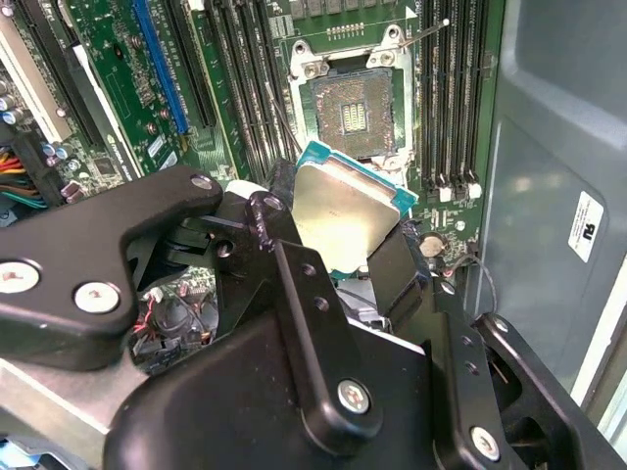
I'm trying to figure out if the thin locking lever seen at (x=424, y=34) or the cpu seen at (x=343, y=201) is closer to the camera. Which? The cpu, it seems.
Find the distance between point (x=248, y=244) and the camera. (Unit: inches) I'd say 4.2 in.
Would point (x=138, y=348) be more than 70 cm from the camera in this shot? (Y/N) N.
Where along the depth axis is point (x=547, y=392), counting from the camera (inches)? Roughly 3.4 in from the viewpoint.
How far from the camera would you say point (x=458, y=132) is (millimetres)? Depth: 260 mm.
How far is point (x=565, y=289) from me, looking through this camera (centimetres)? Its depth is about 19.7 cm.
